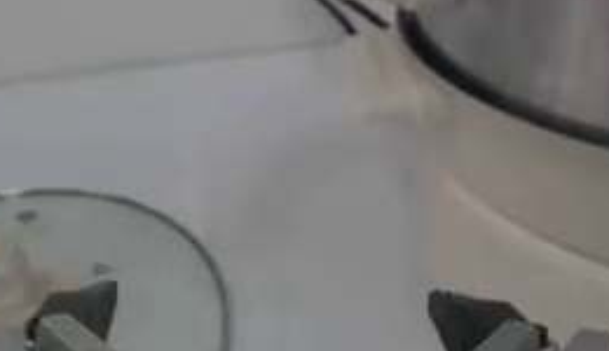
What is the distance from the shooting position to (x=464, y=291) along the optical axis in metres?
0.389

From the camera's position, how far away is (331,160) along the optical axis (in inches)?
21.87

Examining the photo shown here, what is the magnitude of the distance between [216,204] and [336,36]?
10.01 inches

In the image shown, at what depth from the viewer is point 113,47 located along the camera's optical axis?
672 mm

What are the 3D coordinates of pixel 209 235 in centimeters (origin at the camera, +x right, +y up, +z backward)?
(-6.1, -3.7, -49.2)

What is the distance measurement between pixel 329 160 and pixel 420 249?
4.39 inches

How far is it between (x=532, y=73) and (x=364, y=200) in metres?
0.232

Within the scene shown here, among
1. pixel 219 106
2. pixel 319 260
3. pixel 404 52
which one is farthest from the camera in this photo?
pixel 219 106

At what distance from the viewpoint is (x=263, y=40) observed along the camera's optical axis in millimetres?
695

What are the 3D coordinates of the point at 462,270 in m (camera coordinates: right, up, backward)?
(0.075, -0.045, -0.384)

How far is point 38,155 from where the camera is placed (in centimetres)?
57.3

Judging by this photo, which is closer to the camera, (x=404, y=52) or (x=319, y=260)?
(x=404, y=52)

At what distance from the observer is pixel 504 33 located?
0.299m

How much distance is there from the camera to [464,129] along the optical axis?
337mm

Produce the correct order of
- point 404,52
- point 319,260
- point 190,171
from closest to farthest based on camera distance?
point 404,52 → point 319,260 → point 190,171

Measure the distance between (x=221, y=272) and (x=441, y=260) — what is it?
0.133 metres

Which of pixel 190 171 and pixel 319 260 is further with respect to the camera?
pixel 190 171

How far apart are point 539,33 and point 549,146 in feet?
0.145

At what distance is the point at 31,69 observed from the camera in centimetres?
67.0

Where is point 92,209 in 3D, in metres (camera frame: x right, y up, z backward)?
(-0.143, -0.023, -0.510)

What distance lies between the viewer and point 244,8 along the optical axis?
26.57 inches

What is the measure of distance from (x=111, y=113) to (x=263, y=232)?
0.667ft
